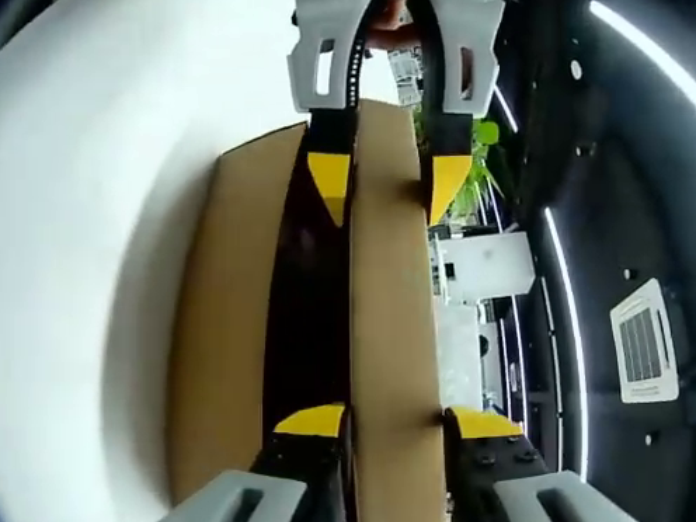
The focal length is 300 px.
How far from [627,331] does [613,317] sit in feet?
0.961

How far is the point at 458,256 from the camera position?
4693 mm

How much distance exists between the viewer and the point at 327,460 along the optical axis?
0.221 ft

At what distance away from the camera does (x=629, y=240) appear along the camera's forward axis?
5.980 feet

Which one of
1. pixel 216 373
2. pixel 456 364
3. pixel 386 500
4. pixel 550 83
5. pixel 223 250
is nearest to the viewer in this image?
pixel 386 500

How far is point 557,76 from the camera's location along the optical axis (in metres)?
2.419

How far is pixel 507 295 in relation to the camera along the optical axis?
14.837ft

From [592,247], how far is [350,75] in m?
3.660

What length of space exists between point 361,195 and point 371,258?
4.1 centimetres

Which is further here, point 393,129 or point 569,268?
point 569,268

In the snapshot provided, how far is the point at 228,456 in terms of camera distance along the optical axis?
12.1 cm

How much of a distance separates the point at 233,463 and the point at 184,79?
0.291 m

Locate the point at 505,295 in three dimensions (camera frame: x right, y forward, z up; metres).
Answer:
(2.683, 4.496, -0.575)

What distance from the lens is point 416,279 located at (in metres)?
0.136

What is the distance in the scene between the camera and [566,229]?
3.119 m

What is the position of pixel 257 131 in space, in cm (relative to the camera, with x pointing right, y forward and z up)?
(-10.7, 30.6, 14.9)

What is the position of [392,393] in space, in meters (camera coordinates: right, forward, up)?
(0.017, 0.113, -0.055)

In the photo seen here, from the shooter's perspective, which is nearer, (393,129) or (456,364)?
(393,129)

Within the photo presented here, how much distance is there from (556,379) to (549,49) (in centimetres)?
489.8

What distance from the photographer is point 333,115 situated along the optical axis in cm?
12.9

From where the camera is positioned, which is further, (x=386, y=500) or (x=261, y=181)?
(x=261, y=181)

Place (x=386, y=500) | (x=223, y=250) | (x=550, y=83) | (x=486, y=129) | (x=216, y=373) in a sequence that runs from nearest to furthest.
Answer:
(x=386, y=500)
(x=216, y=373)
(x=223, y=250)
(x=486, y=129)
(x=550, y=83)
